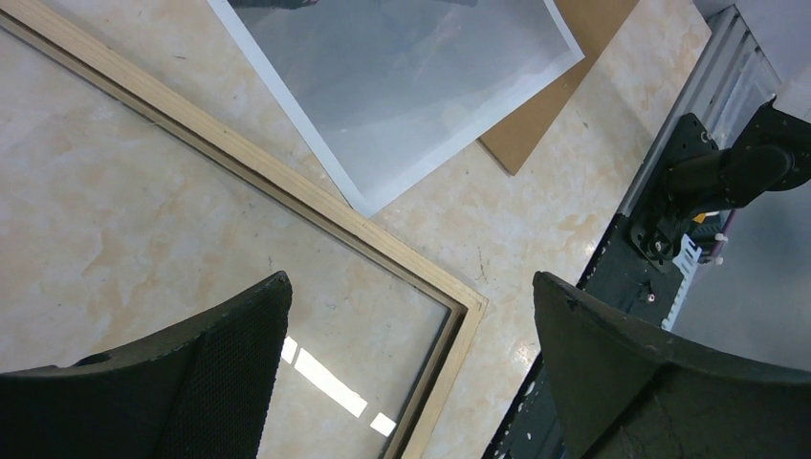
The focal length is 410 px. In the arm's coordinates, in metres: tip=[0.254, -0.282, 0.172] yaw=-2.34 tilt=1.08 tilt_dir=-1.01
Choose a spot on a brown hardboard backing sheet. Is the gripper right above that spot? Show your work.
Brown hardboard backing sheet: pixel (536, 112)
Spot straight below the gripper: (320, 288)
Gap right in the picture ~ 0.197 m
Gap up in the picture ~ 0.167 m
Picture right, in the arm's axes = (cos(yaw), sin(yaw)) = (cos(-2.34), sin(-2.34)) = (-0.696, -0.718)
Picture up, in the arm's axes = (-sin(yaw), cos(yaw)) = (0.718, -0.696)
Move = gap right * picture right + gap up * picture up = 0.197 * (-0.696, -0.718) + 0.167 * (0.718, -0.696) = (-0.017, -0.258) m
Goal = tip + move = (0.254, -0.282) + (-0.017, -0.258) = (0.237, -0.540) m
Distance to move = sqrt((-0.017)**2 + (-0.258)**2) = 0.259 m
Lined up (within 0.02 m)? 0.259 >= 0.02, so no
